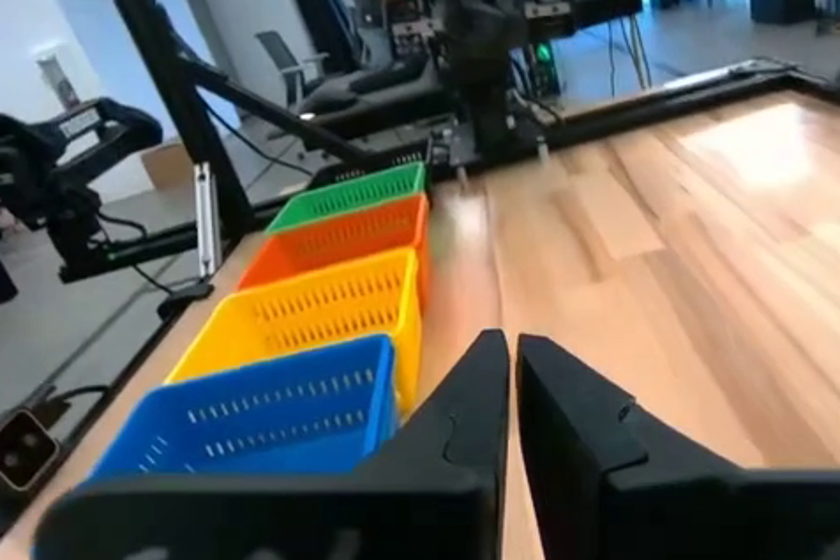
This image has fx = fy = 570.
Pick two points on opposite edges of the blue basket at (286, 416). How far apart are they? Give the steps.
Actual span ≈ 15.2 cm
Opposite edges: (97, 465), (393, 395)
Apparent span = √((393 − 97)² + (465 − 395)²) = 304 px
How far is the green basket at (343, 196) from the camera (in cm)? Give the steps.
Actual span ≈ 15.6 cm
Opposite edges: (277, 216), (424, 176)
Apparent span = √((424 − 277)² + (216 − 176)²) = 152 px
Depth = focal length × actual span ÷ apparent span = 570 × 15.6 ÷ 152 = 58.5 cm
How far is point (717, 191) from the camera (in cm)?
50.4
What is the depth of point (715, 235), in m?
0.444
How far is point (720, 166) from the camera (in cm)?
55.1
